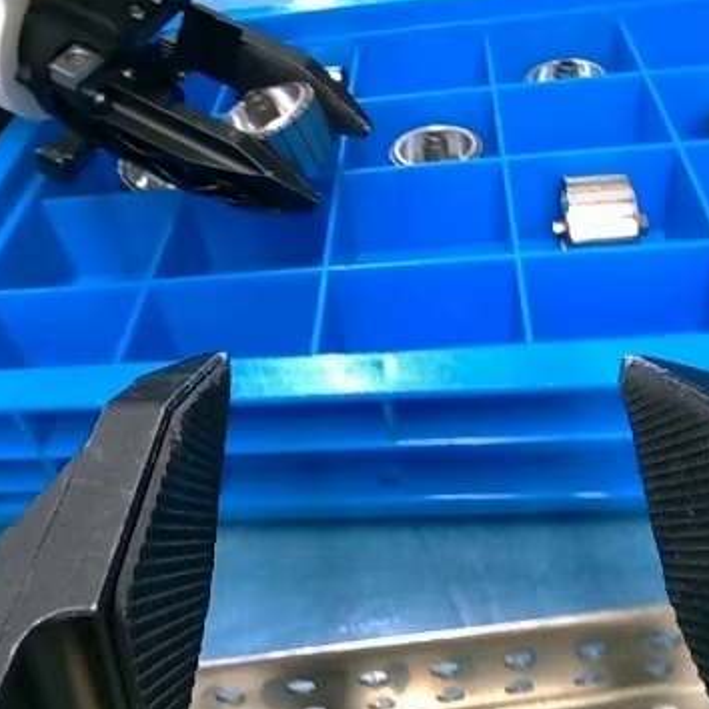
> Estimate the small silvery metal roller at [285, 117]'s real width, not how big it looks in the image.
3.3 cm
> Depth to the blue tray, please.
22.4 cm
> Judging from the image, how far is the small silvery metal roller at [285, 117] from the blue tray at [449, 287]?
7.4 cm
